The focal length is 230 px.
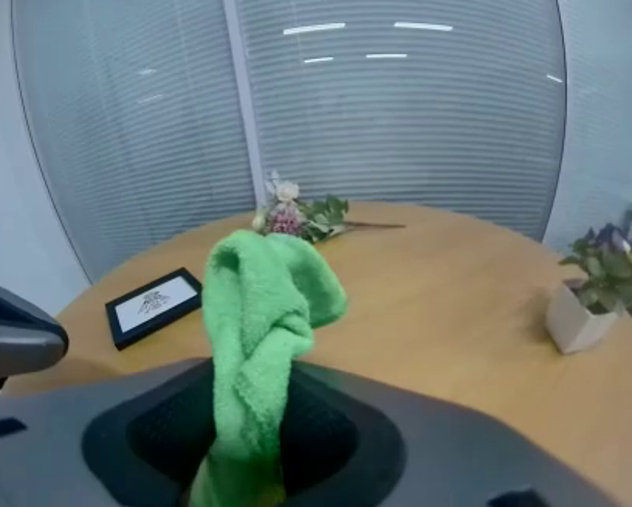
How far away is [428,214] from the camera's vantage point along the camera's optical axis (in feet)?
1.954

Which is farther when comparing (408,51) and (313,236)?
(408,51)

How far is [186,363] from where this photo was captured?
0.084 metres

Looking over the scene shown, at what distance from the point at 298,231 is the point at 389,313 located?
8.75 inches

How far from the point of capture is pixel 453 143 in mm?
653

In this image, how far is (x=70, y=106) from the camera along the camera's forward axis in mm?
486

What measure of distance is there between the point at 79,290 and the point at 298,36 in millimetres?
1593

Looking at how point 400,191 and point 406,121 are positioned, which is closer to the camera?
point 406,121

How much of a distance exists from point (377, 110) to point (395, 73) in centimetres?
11.9

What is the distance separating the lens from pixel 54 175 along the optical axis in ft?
2.022

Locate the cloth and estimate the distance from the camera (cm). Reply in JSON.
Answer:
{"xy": [259, 371], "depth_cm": 8.0}

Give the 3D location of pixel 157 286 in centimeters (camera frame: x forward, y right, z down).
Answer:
(33.0, -26.2, 5.8)

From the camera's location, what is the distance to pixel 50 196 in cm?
65.9

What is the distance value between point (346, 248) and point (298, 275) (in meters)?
0.346

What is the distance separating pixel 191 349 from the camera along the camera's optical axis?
240mm

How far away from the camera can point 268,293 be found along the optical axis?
93 mm

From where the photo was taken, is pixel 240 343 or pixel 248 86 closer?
pixel 240 343

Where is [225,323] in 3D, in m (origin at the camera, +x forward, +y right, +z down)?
(0.091, -0.037, 0.030)
